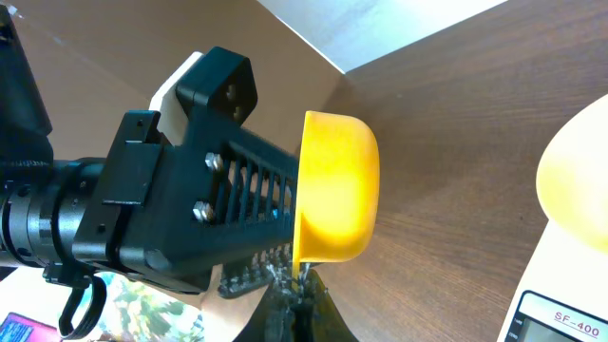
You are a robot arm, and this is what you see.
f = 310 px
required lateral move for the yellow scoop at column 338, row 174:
Right.
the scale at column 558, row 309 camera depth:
20.3 centimeters.
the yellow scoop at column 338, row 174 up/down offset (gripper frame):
Up: 2.7 centimeters.
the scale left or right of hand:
Right.
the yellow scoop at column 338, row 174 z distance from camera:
10.3 centimeters.
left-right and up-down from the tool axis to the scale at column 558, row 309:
Right: 17.0 centimeters, down: 9.7 centimeters.
